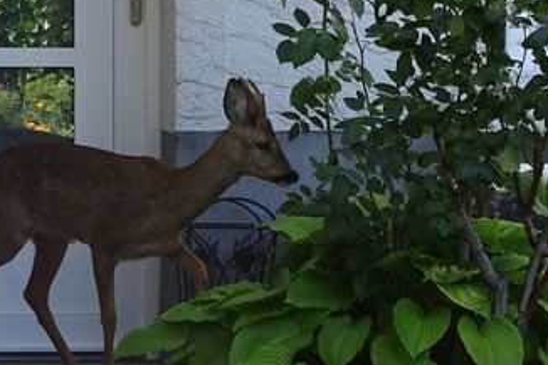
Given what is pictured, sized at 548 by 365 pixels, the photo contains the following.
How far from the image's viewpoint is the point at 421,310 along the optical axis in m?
9.76

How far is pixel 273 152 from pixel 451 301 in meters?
1.63

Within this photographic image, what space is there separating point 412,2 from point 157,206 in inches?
88.8

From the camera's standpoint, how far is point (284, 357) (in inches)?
384

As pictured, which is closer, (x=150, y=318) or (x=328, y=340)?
(x=328, y=340)

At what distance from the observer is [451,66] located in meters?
9.52

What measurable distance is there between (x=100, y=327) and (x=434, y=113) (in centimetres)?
362

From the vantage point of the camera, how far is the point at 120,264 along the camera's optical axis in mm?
13068

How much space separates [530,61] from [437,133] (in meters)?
3.09

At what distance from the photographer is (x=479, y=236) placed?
33.8 feet

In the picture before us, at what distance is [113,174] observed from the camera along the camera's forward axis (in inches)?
457

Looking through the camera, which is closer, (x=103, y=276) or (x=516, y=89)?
(x=516, y=89)

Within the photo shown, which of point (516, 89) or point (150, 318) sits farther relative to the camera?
point (150, 318)

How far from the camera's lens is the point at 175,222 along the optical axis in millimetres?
11493

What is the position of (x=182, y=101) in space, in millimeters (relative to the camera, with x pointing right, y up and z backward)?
(-351, 309, -12312)

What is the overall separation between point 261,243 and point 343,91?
71cm

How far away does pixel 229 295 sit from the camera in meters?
10.5

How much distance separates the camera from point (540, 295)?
9.77 metres

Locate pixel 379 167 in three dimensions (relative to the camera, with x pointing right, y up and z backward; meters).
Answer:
(0.35, 0.05, -10.61)

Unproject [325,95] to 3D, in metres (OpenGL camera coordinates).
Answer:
(0.16, 0.28, -10.23)

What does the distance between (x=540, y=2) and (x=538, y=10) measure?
4cm
